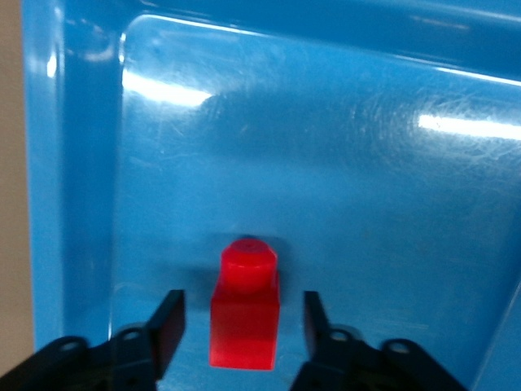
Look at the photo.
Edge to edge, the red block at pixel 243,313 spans 1.2 in.
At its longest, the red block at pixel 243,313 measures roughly 2.4 in.
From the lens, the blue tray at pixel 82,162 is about 5.4 in away.
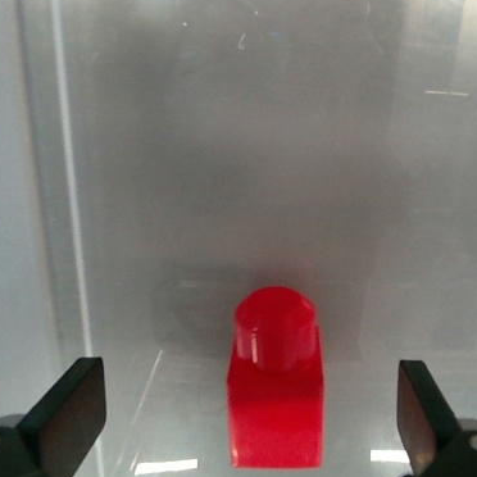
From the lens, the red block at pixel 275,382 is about 6.2 in away.
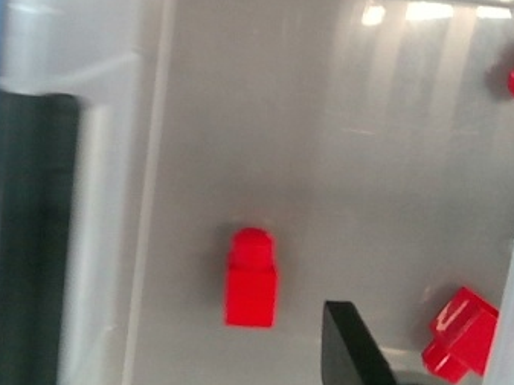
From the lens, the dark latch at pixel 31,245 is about 8.7 in away.
